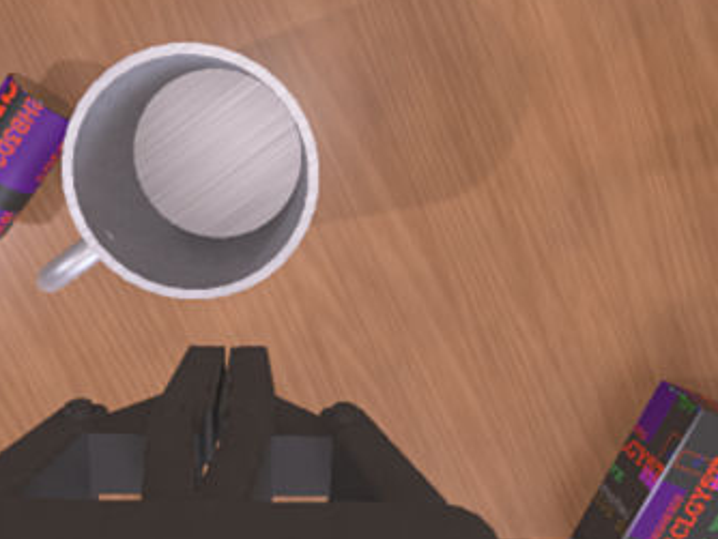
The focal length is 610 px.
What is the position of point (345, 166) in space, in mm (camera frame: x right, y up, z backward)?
(-7, 46, -270)

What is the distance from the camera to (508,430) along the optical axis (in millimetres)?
315

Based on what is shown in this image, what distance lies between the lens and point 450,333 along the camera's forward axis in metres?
0.298

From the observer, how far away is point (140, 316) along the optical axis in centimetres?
27.7

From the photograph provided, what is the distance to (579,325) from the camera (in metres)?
0.304

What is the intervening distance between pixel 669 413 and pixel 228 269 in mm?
219

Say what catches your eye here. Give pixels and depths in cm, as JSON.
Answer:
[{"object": "battery", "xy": [3, 159], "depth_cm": 22.1}, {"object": "box", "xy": [712, 492], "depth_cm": 30.0}, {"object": "mug", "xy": [185, 175], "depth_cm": 25.9}]

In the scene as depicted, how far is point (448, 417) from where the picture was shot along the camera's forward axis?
309 mm

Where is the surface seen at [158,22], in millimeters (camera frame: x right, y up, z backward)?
(-84, 104, -245)

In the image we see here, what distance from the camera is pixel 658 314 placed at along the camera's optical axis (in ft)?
1.009

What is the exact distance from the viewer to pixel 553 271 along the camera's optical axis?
0.969 feet

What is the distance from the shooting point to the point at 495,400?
0.310 m
